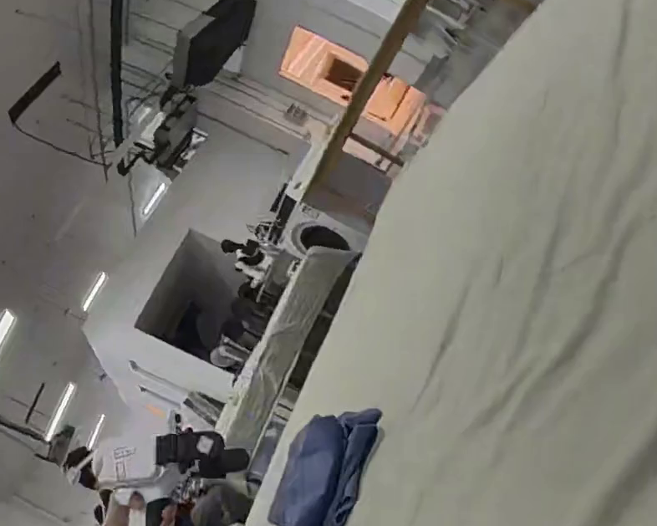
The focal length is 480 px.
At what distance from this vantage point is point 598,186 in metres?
0.33

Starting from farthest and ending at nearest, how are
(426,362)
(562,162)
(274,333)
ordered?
(274,333)
(426,362)
(562,162)

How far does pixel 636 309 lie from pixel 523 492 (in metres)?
0.12

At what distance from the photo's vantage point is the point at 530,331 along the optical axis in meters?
0.32

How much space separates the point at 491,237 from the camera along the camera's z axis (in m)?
0.50

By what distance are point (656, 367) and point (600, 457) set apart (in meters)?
0.05

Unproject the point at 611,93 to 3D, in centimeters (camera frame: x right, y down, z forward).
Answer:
(25.9, -17.5, 38.7)

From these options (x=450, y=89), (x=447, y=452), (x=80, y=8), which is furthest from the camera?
(x=450, y=89)

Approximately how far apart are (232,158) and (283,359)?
22.426ft

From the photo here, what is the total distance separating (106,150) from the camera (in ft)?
22.05

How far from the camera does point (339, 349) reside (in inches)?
40.66

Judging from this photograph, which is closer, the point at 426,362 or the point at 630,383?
the point at 630,383

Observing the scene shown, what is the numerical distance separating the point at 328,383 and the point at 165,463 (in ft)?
1.48

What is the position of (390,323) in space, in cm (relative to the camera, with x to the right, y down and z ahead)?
(9.6, 9.2, 72.8)

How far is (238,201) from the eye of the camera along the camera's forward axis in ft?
26.24

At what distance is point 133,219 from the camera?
27.924 ft

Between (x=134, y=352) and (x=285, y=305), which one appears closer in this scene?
(x=285, y=305)

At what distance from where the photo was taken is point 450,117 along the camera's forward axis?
117.1 centimetres

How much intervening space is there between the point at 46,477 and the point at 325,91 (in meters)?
8.48

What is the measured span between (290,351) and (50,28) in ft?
21.28

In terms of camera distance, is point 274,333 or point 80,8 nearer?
point 274,333

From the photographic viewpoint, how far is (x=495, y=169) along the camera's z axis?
616mm

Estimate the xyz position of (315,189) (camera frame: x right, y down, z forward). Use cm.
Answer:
(-7.9, -43.5, 280.2)
